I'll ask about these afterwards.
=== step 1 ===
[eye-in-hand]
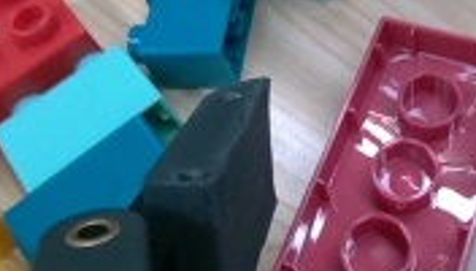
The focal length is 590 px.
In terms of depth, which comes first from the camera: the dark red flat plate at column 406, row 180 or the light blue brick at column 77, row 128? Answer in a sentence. Of the dark red flat plate at column 406, row 180 and the light blue brick at column 77, row 128, the shallower in depth is the dark red flat plate.
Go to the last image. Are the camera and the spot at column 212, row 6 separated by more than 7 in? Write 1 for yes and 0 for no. 0
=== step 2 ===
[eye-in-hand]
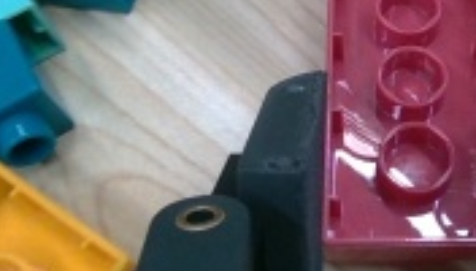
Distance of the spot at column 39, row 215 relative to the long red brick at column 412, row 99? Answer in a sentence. The vector from the long red brick at column 412, row 99 to the spot at column 39, row 215 has a length of 3 in.
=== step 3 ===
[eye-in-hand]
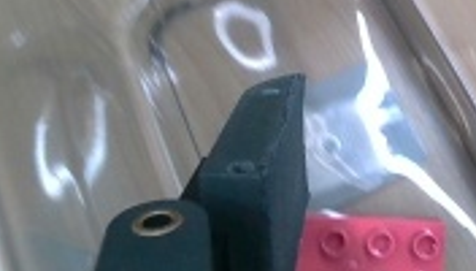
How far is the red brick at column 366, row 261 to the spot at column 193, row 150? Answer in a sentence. Measured in 3D, the distance from the red brick at column 366, row 261 to the spot at column 193, row 150 is 3 in.
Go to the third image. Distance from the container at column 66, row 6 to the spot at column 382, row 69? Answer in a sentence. In the real scene, the spot at column 382, row 69 and the container at column 66, row 6 are separated by 6 in, point to point.
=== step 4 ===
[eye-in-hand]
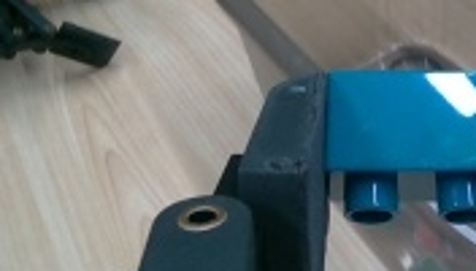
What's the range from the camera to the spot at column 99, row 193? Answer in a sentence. From the lens, the spot at column 99, row 193 is about 14 in away.
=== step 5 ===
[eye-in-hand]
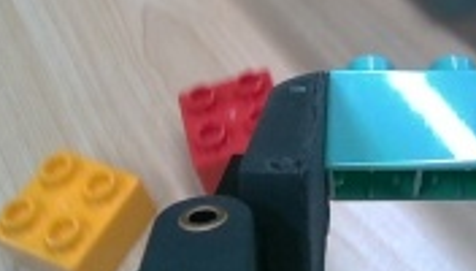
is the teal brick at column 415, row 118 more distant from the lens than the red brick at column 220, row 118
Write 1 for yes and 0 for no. 0
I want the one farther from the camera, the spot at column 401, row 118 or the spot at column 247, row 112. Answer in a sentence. Of the spot at column 401, row 118 and the spot at column 247, row 112, the one with the larger depth is the spot at column 247, row 112.
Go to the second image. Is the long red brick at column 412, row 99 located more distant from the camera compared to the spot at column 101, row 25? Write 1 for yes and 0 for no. 0
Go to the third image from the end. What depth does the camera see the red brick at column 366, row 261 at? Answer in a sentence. The distance between the lens and the red brick at column 366, row 261 is 8 in.
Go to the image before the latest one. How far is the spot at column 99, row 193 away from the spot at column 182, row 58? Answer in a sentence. The distance separating the spot at column 99, row 193 and the spot at column 182, row 58 is roughly 5 in.
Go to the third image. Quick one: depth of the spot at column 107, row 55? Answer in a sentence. Seen from the camera, the spot at column 107, row 55 lies at a depth of 10 in.
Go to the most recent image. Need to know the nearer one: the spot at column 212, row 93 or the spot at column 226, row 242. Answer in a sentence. Comparing the spot at column 212, row 93 and the spot at column 226, row 242, the smaller distance from the camera belongs to the spot at column 226, row 242.
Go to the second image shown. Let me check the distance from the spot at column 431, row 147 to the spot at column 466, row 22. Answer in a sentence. Going straight from the spot at column 431, row 147 to the spot at column 466, row 22 covers 1 in.
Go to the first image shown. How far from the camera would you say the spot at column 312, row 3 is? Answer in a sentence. The depth of the spot at column 312, row 3 is 6 in.
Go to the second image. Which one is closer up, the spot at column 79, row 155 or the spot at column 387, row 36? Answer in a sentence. Of the spot at column 79, row 155 and the spot at column 387, row 36, the lower depth value goes to the spot at column 387, row 36.
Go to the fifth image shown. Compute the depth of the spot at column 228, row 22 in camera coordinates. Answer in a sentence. The estimated depth of the spot at column 228, row 22 from the camera is 10 in.
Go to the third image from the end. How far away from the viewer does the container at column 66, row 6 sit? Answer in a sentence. The z-distance from the camera to the container at column 66, row 6 is 11 in.
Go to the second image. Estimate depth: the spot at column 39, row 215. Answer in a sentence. Looking through the camera, the spot at column 39, row 215 is about 4 in away.
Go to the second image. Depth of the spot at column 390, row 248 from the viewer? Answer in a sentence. Along the camera's viewing axis, the spot at column 390, row 248 is 3 in out.
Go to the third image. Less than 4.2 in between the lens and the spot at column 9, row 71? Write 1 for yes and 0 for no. 0
